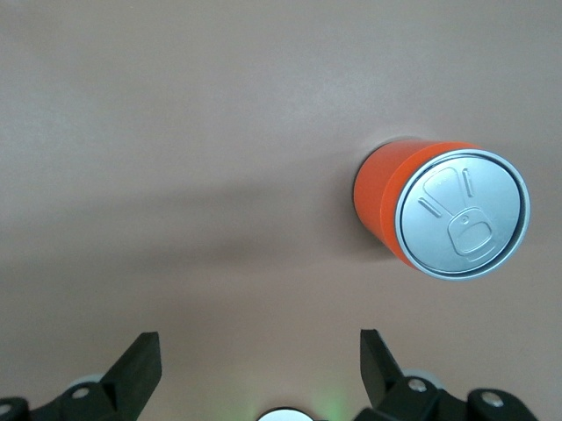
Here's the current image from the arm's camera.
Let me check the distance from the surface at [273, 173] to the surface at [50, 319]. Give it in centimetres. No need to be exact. roughly 52 cm
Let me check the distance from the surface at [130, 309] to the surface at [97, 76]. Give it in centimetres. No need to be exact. roughly 43 cm
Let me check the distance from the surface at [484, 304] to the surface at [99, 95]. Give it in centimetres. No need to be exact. roughly 80 cm
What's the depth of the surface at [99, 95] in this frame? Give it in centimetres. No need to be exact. The surface at [99, 95] sits about 57 cm away.
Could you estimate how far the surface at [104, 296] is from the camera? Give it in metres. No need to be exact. Its depth is about 0.65 m.
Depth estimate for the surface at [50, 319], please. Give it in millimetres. The depth is 660 mm.
